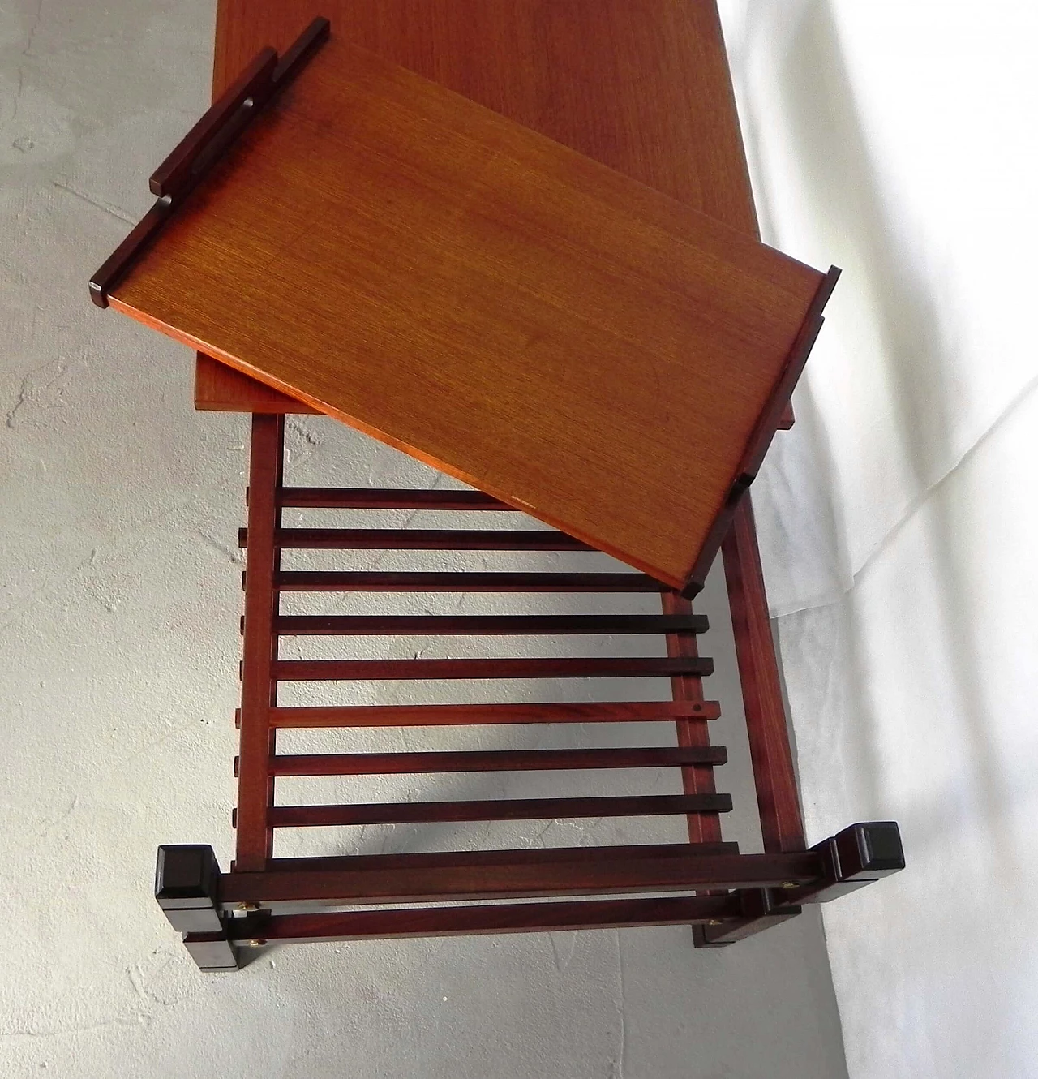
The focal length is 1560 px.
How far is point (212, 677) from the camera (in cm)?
161.3
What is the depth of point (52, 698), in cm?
158.4
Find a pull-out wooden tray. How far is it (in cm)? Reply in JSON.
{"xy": [490, 310], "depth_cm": 120.5}
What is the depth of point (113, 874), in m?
1.505
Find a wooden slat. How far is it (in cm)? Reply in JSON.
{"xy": [518, 874], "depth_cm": 115.2}
